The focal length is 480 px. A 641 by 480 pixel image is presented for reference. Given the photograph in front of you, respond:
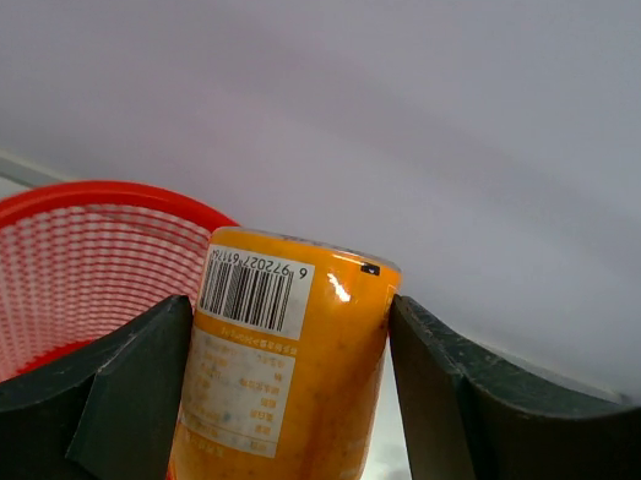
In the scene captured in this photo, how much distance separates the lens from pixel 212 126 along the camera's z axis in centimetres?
50.8

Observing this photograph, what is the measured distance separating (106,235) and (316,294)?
29.8 cm

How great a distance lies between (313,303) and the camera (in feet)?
0.389

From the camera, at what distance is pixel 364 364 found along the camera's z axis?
0.128 metres

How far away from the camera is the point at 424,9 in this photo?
1.320ft

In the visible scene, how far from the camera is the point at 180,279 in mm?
412

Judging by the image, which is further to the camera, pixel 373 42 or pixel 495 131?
pixel 495 131

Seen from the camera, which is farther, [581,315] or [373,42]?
[581,315]

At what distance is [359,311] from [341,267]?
13 millimetres

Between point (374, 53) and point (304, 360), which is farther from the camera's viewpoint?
point (374, 53)

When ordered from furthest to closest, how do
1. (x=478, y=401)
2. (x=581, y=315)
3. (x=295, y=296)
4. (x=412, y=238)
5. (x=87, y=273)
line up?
(x=581, y=315)
(x=412, y=238)
(x=87, y=273)
(x=295, y=296)
(x=478, y=401)

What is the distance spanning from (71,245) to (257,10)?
0.819ft

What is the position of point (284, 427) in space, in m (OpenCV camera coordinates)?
(-0.009, 0.046, 0.117)

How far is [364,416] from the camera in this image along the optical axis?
0.430ft

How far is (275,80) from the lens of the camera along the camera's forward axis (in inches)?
18.19

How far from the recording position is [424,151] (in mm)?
505

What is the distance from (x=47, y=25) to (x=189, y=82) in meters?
0.137

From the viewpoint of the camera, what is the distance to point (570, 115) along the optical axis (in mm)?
459

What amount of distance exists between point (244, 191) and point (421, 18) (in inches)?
10.70

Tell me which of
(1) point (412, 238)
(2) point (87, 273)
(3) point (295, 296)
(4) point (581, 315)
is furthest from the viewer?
(4) point (581, 315)

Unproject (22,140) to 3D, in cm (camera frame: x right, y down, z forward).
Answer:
(-34.5, -11.6, 54.5)

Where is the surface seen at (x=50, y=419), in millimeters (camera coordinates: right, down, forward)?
(-38, 26, 66)

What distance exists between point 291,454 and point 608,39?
44.1cm
